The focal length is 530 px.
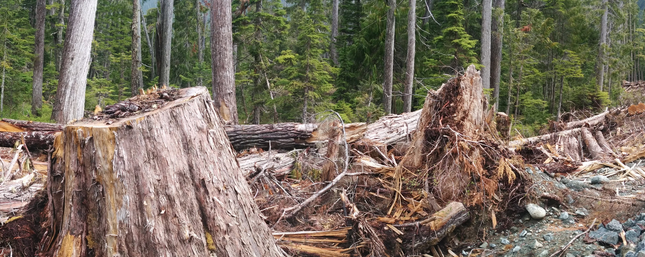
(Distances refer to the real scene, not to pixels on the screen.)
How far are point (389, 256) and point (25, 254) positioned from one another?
300 cm

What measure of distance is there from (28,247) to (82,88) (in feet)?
21.4

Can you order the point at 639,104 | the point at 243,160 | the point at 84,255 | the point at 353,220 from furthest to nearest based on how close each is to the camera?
1. the point at 639,104
2. the point at 243,160
3. the point at 353,220
4. the point at 84,255

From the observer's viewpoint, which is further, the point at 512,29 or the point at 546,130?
the point at 512,29

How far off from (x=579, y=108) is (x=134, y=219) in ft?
83.1

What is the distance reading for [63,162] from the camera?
11.7 ft

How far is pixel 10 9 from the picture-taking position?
38758 millimetres

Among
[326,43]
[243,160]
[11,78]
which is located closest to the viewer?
[243,160]

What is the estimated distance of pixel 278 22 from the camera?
19.6 metres

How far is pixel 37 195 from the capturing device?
13.3 feet

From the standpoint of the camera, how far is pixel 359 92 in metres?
20.8

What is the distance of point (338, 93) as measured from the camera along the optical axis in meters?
23.2

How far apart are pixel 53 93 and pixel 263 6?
12725 mm

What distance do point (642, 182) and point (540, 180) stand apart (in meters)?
1.57

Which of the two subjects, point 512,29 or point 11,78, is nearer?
point 512,29

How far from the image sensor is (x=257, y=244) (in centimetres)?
361

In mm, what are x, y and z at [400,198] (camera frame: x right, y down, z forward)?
(865, 778, 5771)

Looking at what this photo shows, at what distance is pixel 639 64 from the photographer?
71475 millimetres

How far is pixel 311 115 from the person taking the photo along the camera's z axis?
57.5 ft

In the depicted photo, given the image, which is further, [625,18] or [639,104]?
[625,18]

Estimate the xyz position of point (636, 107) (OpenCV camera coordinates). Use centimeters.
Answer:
(816, -56, 1332)

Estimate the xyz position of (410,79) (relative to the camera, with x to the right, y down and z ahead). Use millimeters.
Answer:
(2850, -1557, 16897)

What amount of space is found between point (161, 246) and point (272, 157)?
13.7 ft
